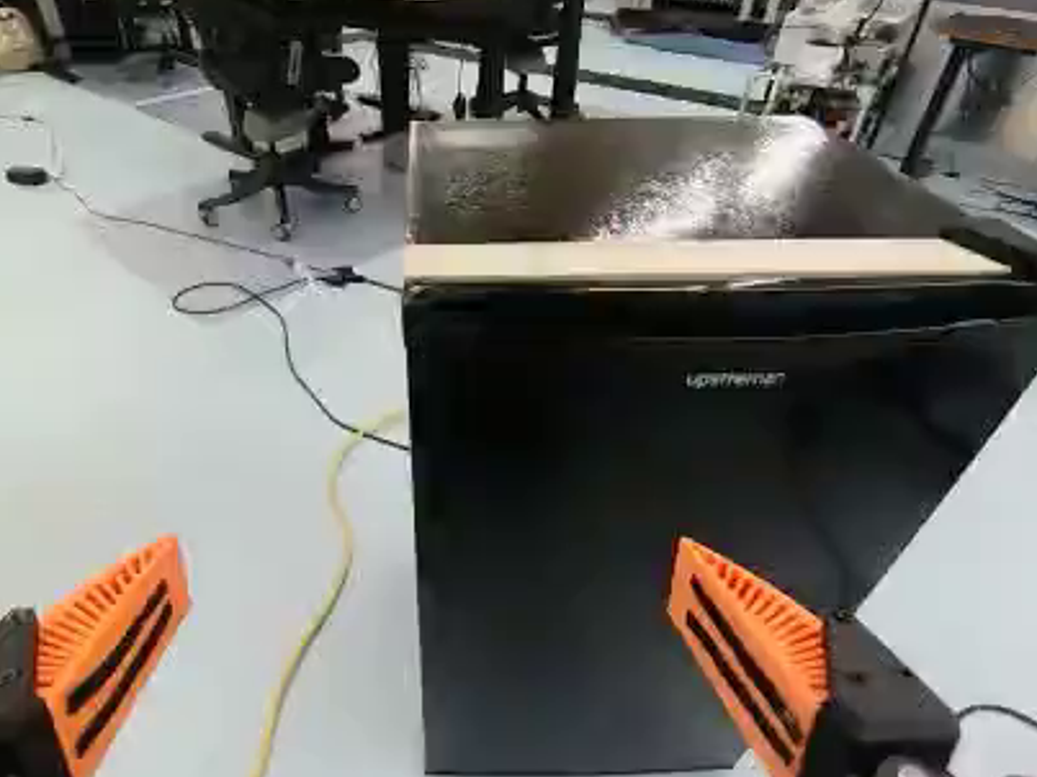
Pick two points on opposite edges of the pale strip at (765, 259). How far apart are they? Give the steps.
Physical size ~ 41.6 cm
Endpoints: (405, 264), (981, 257)
Apparent size = sqrt((981 - 405)**2 + (264 - 257)**2) = 576 px
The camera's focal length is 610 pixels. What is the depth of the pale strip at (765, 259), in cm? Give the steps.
Depth = focal length * physical size / apparent size = 610 * 41.6 / 576 = 44.1 cm
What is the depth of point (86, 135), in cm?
344.2
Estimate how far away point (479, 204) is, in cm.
51.6
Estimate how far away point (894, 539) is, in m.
0.56
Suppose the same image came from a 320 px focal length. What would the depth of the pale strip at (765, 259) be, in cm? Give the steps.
Depth = focal length * physical size / apparent size = 320 * 41.6 / 576 = 23.1 cm
